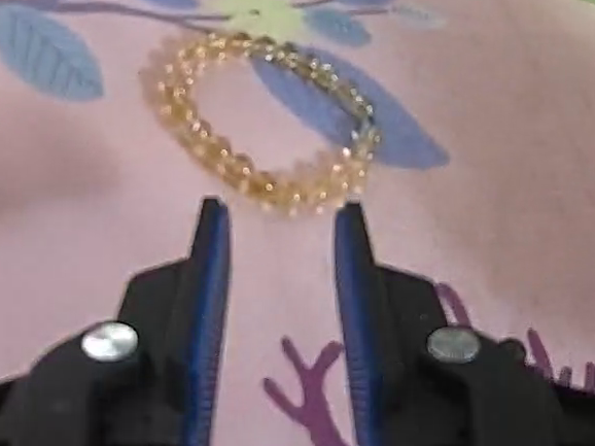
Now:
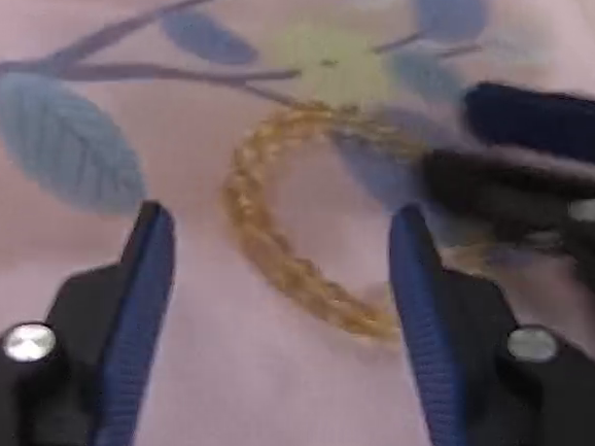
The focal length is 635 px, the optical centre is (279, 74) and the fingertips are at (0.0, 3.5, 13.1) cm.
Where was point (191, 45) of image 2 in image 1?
out of view
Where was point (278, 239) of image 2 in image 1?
[202, 124]
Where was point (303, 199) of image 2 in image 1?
[224, 101]
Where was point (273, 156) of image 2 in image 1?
[203, 70]
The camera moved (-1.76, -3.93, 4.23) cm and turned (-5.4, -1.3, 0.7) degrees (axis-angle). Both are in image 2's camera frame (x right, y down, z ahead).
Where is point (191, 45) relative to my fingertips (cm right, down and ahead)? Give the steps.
Match in image 1: out of view, so can't triangulate
Depth ≈ 16.9 cm
Right of the camera = (x - centre x) · depth / focal length = (191 - 279) · 16.9 / 635 = -2.3 cm
Down from the camera = (y - centre y) · depth / focal length = (45 - 74) · 16.9 / 635 = -0.8 cm
From the fingertips = (right, down, depth) - fingertips = (-2.3, -0.8, 16.9) - (0.0, 3.5, 13.1) = (-2.3, -4.3, 3.8) cm
Between the fingers? no
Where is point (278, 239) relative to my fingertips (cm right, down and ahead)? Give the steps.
Match in image 1: (202, 124)
Lens distortion: small
With the camera's turn undone = (202, 124) rotated by (5.4, 1.3, -0.7) degrees = (217, 65)
Shift in y = 65 - 239 = -174 px
Pixels from centre = 65 - 74 = -9 px
Depth = (focal length · move down - pixels from centre · move ahead) / shift = (635 · (-3.93) - (-9) · 4.23) / (-174) = (-2495.55 - (-38.07)) / (-174) = -2457.48 / (-174) = 14.1 cm
Right of the camera = (x - centre x) · depth / focal length = (278 - 279) · 14.1 / 635 = 0.0 cm
Down from the camera = (y - centre y) · depth / focal length = (239 - 74) · 14.1 / 635 = 3.7 cm
From the fingertips = (right, down, depth) - fingertips = (0.0, 3.7, 14.1) - (0.0, 3.5, 13.1) = (0.0, 0.2, 1.0) cm
Between the fingers? maybe
